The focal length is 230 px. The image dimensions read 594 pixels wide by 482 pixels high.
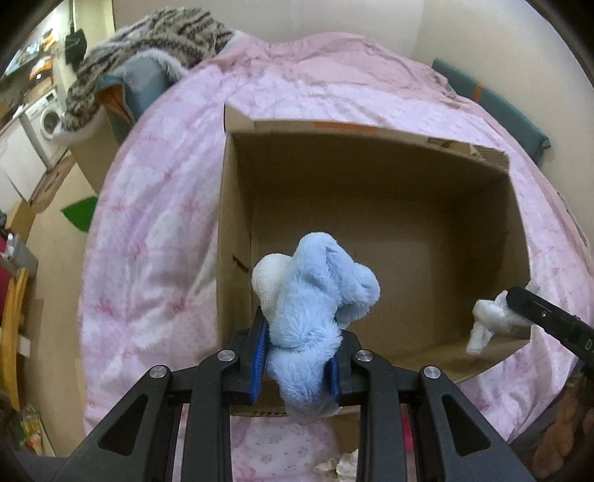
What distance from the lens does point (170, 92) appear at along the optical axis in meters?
0.353

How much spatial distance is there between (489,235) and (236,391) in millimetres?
292

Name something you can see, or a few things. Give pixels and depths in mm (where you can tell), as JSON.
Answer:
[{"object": "open cardboard box", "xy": [371, 156], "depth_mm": 168}, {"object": "striped fuzzy blanket", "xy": [149, 41]}, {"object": "pink quilt", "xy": [156, 223], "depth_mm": 256}]

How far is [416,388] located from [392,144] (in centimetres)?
16.1

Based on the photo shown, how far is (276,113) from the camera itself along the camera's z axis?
0.449m

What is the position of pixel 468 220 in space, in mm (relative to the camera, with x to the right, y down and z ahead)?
(228, -42, 235)

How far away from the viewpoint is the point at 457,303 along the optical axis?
8.86 inches

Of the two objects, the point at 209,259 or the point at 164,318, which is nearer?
the point at 164,318

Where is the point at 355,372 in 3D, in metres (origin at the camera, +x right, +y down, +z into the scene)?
(0.023, 0.046, 0.076)

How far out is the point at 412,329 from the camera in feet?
0.707

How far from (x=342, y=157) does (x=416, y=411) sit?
0.175 m

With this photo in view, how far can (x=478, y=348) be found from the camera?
124 mm

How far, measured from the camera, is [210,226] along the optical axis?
10.61 inches

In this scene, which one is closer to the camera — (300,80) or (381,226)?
(381,226)

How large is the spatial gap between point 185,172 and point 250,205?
6.42 inches

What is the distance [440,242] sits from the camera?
242mm

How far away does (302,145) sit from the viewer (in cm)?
15.6
